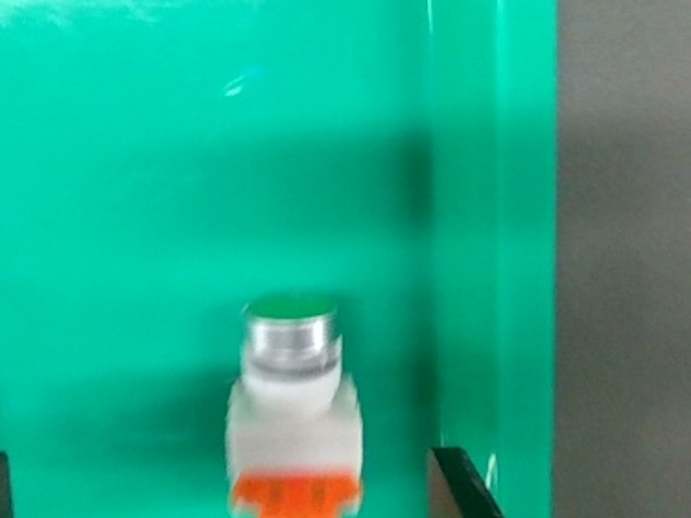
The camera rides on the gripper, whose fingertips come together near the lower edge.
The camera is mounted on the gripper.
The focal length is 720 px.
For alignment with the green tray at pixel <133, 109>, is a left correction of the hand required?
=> yep
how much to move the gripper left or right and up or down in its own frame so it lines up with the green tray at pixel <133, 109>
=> The sideways and vertical offset from the gripper's axis to the green tray at pixel <133, 109> is 2.8 cm left and 9.2 cm up.
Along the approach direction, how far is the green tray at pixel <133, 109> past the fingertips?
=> The fingertips would draw level with the green tray at pixel <133, 109> after a forward move of 4.6 cm.
